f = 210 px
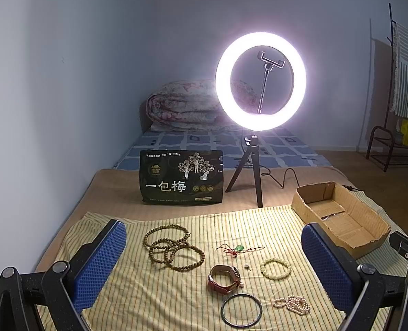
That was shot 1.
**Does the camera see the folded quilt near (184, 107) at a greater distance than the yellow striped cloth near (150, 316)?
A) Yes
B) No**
A) Yes

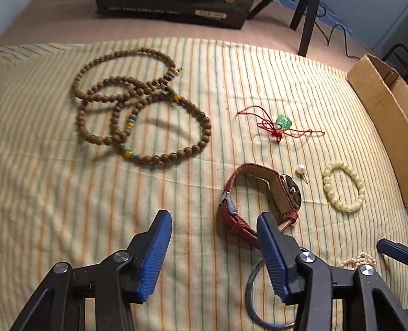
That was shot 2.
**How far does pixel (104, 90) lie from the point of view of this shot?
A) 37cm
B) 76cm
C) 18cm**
C) 18cm

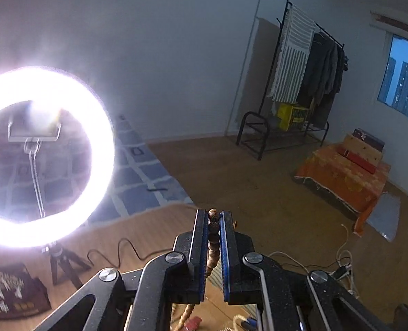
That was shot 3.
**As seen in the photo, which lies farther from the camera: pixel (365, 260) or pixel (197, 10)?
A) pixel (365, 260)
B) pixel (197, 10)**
B) pixel (197, 10)

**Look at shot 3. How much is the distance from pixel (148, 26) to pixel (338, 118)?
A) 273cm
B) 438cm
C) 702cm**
A) 273cm

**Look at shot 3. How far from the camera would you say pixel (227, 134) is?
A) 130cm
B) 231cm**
B) 231cm

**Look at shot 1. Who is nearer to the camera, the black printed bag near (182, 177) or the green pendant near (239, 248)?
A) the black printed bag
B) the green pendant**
B) the green pendant

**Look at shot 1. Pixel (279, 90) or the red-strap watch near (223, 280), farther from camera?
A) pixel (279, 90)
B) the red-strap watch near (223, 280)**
A) pixel (279, 90)

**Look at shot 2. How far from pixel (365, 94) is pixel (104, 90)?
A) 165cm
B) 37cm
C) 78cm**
B) 37cm

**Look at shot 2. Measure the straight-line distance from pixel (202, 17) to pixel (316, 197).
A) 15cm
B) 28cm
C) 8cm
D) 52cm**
B) 28cm

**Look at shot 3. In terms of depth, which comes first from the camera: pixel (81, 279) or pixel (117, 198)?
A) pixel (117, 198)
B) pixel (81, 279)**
B) pixel (81, 279)

